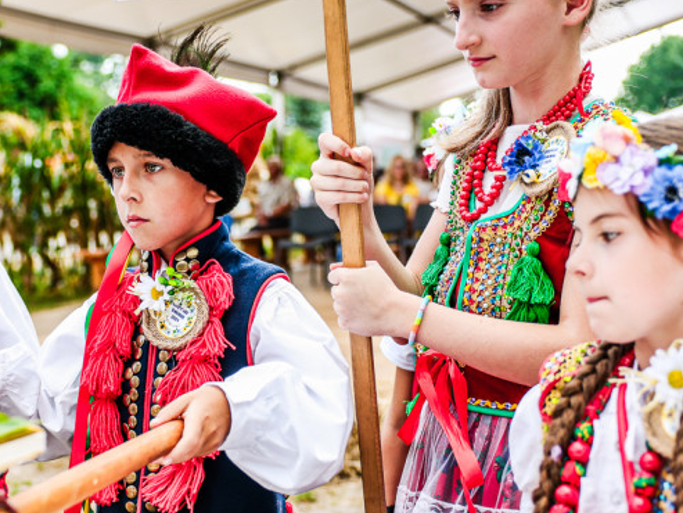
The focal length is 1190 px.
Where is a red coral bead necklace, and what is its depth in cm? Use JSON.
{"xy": [491, 164], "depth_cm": 154.2}
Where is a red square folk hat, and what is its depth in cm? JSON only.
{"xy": [184, 122], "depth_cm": 152.1}
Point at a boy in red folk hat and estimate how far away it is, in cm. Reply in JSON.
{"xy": [193, 344], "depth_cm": 151.3}
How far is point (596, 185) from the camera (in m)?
1.173
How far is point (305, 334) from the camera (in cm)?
150.4
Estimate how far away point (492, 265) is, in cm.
147.7
